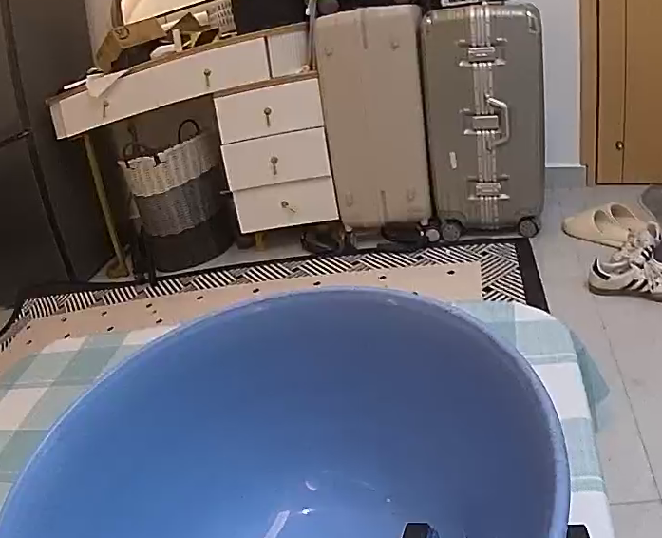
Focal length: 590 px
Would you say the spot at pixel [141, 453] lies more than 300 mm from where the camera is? No.
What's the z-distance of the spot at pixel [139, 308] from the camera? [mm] ~2112 mm.
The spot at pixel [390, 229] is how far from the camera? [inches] ~82.5 in.
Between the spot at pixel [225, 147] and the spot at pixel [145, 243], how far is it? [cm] ~58.9 cm.
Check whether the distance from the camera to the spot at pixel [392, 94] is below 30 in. No.
